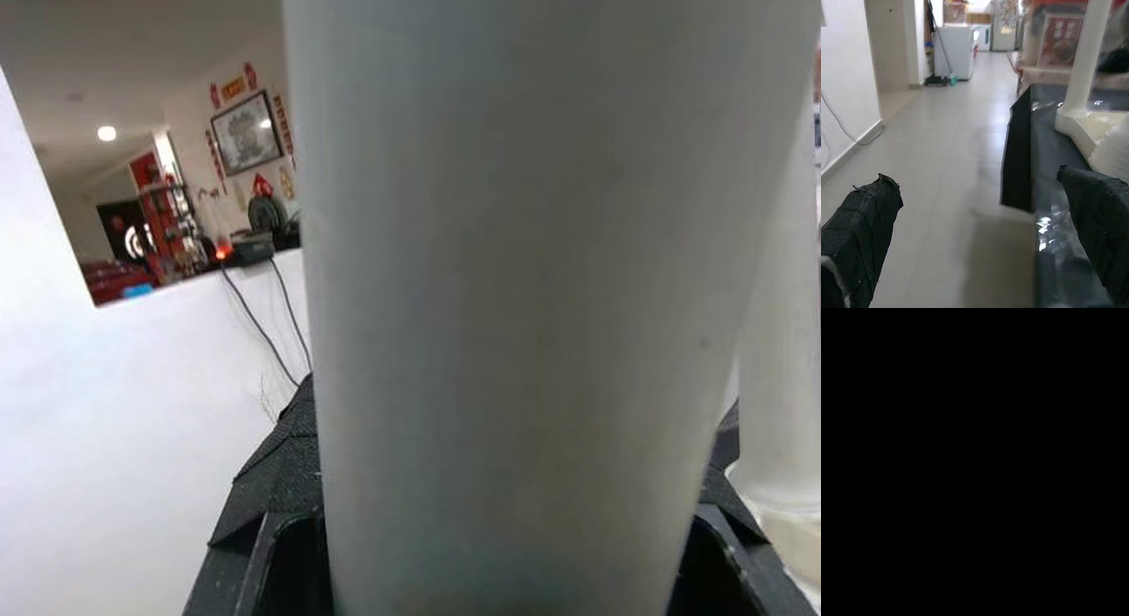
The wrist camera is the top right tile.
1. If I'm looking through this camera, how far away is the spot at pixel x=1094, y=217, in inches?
3.2 in
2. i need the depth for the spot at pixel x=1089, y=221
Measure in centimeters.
8.5 cm
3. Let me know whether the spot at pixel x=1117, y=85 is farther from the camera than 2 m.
no
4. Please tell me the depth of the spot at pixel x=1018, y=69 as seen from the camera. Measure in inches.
40.1 in
